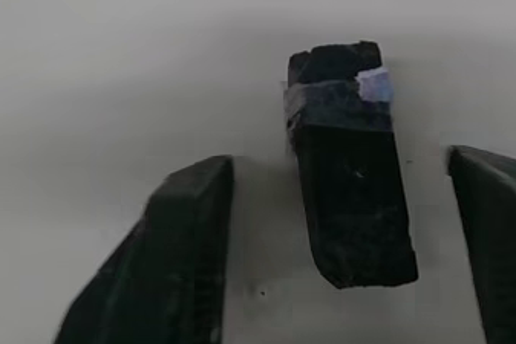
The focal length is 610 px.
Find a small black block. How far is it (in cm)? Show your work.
Location: (348, 182)
Endpoints: (326, 44), (366, 286)
Span in the image = sqrt((366 - 326)**2 + (286 - 44)**2) = 245 px
Real span ~ 3.9 cm
Distance = focal length * real span / span in the image = 610 * 3.9 / 245 = 9.7 cm
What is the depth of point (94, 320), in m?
0.065
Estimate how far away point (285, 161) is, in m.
0.107
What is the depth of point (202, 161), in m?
0.102
